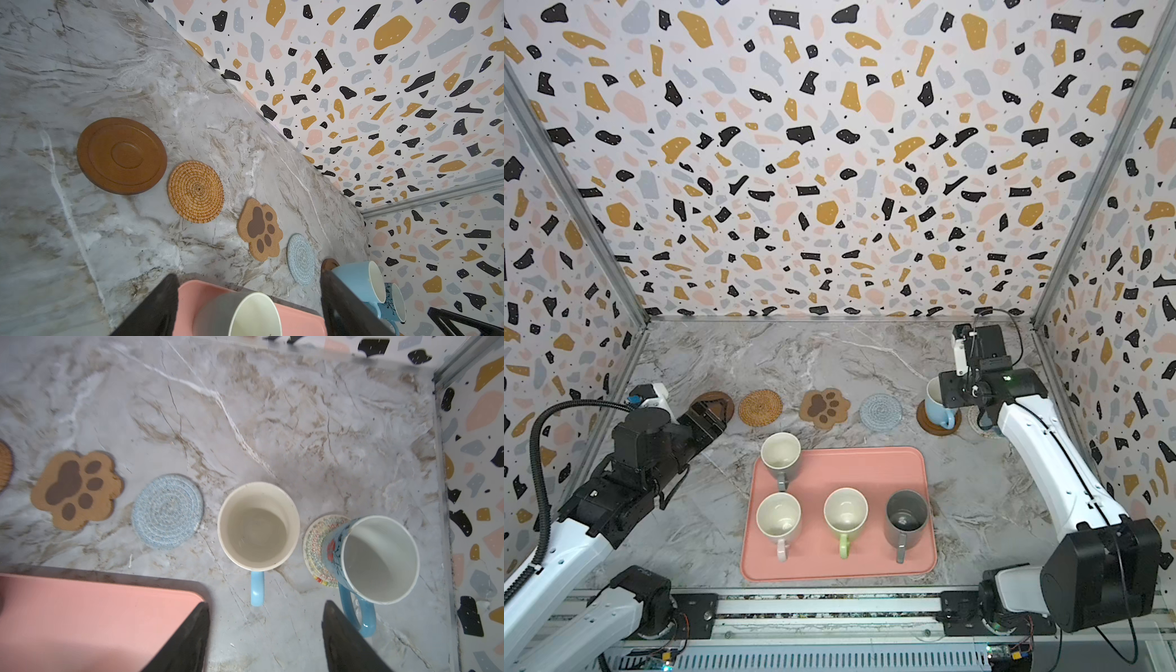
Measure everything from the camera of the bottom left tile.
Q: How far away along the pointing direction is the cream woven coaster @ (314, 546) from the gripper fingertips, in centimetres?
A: 17.0 cm
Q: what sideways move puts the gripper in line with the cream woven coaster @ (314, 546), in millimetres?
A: Right: 77 mm
